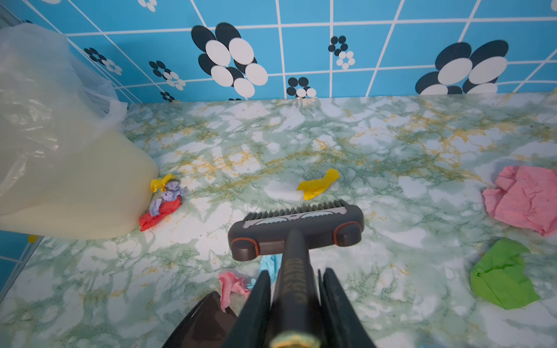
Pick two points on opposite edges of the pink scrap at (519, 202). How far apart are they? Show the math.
Actual size ≈ 9.2 cm
Endpoints: (519, 166), (519, 227)
Size in pixels = 227 − 166 = 61 px
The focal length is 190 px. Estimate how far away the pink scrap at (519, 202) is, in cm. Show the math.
Depth = focal length × actual size / size in pixels = 190 × 9.2 / 61 = 28.7 cm
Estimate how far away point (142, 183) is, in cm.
41.7
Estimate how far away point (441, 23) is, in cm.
33.4
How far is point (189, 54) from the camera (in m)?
0.453
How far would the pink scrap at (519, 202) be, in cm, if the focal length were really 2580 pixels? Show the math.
Depth = focal length × actual size / size in pixels = 2580 × 9.2 / 61 = 389.1 cm
